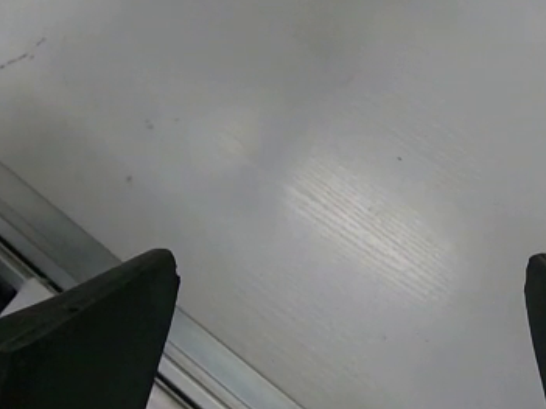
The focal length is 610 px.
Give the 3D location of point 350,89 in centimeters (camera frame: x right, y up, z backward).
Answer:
(5.2, 7.7, -40.3)

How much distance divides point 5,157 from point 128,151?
0.094m

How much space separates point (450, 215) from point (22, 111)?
0.316 meters

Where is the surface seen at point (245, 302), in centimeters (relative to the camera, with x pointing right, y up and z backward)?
(-1.6, -6.1, -38.8)

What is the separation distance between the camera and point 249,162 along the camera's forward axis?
41.0cm

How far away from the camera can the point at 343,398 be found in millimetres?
356

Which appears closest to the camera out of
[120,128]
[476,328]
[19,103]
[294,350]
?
[476,328]

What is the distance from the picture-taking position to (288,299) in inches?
14.95

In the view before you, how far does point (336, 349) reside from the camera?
0.364m

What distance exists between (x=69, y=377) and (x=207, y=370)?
288mm

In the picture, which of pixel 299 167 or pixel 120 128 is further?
pixel 120 128

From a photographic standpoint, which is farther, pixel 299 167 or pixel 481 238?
pixel 299 167

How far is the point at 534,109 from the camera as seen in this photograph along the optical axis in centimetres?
36.3

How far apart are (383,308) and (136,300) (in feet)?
0.825

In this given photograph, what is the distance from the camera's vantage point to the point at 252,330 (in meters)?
0.382

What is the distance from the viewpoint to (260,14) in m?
0.437

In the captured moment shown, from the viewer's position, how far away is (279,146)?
0.407 m

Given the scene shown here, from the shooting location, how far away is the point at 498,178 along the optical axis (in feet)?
1.180

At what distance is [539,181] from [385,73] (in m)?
0.123

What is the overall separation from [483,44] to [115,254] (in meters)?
0.278

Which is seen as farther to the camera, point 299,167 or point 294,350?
point 299,167

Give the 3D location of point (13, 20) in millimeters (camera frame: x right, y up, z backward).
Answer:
(-196, 141, -497)

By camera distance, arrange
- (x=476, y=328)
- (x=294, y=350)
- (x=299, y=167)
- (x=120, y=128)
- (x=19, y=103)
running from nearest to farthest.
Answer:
(x=476, y=328) → (x=294, y=350) → (x=299, y=167) → (x=120, y=128) → (x=19, y=103)
